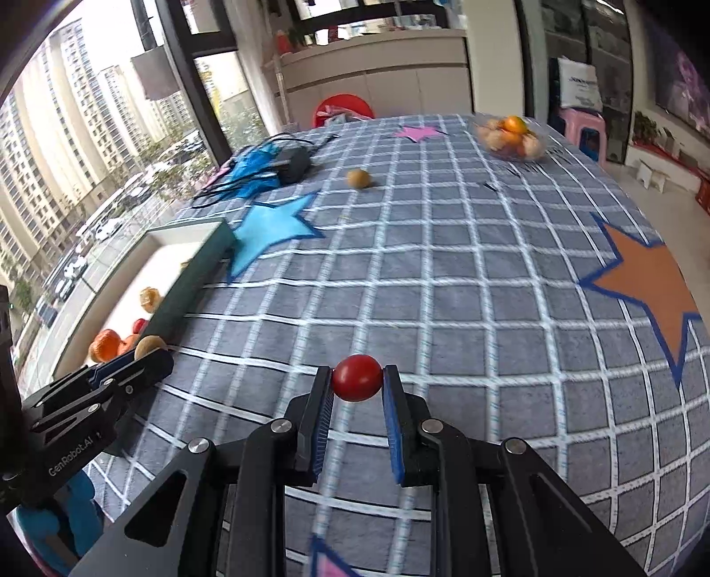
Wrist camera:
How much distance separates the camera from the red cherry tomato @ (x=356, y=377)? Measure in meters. 0.111
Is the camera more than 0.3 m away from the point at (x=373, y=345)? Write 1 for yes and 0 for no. 0
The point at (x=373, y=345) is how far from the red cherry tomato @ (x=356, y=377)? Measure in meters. 0.066
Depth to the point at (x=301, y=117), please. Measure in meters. 1.325
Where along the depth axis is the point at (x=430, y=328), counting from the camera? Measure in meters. 0.174
